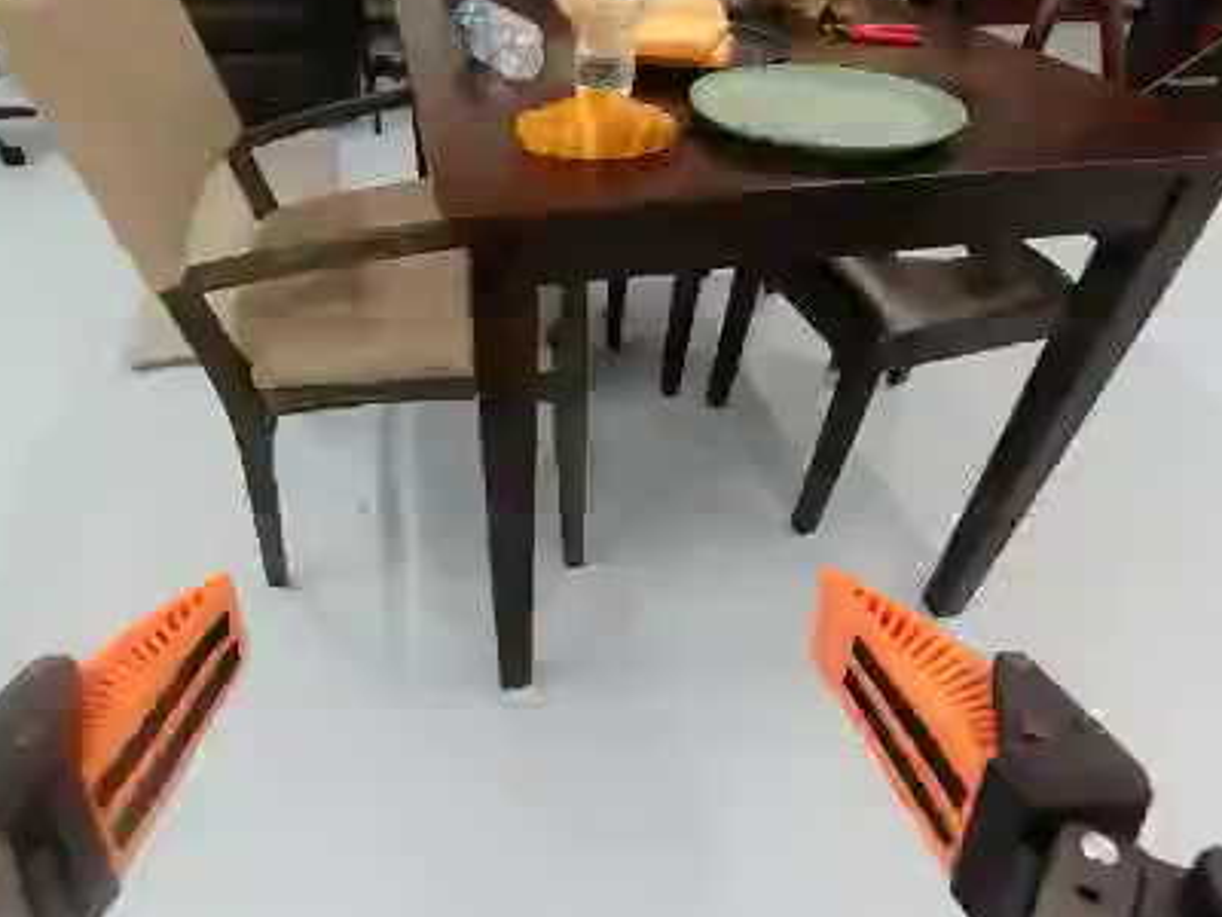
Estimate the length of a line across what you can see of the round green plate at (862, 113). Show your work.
Physical size ≈ 25.2 cm
Opposite edges: (691, 89), (961, 128)
Size in the image = sqrt((961 - 691)^2 + (128 - 89)^2) = 273 px
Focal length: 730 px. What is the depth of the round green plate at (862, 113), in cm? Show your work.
Distance from the camera = focal length * physical size / size in the image = 730 * 25.2 / 273 = 67.4 cm
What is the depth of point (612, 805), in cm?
91.0
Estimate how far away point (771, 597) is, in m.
1.147
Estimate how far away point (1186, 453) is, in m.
1.406
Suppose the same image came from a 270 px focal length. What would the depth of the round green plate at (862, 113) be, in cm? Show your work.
Distance from the camera = focal length * physical size / size in the image = 270 * 25.2 / 273 = 24.9 cm
